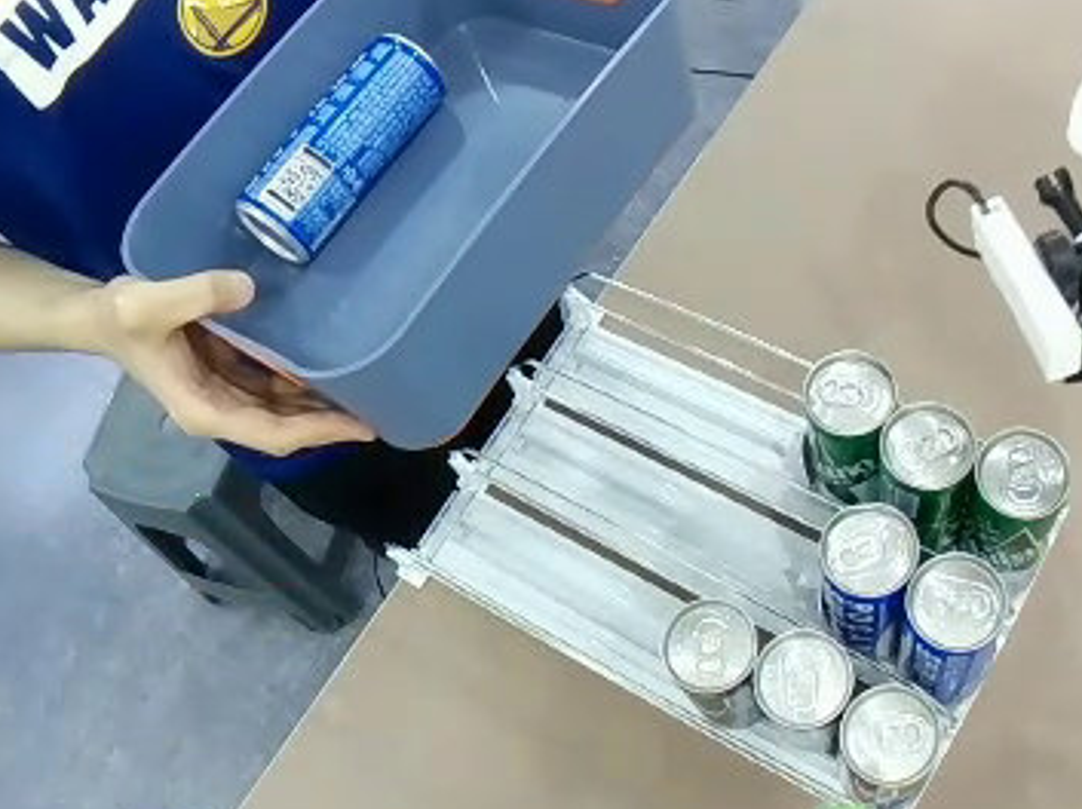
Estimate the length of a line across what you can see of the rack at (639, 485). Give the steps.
Real size ≈ 25.8 cm
Opposite edges: (621, 683), (794, 355)
Apparent size = √((794 − 621)² + (683 − 355)²) = 371 px
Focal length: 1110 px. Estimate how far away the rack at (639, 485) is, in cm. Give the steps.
Distance = focal length × real size ÷ apparent size = 1110 × 25.8 ÷ 371 = 77.2 cm
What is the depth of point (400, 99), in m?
0.58
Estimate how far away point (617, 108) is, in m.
0.51
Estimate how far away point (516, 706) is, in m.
0.72
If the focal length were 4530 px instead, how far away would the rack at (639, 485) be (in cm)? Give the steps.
Distance = focal length × real size ÷ apparent size = 4530 × 25.8 ÷ 371 = 315.0 cm
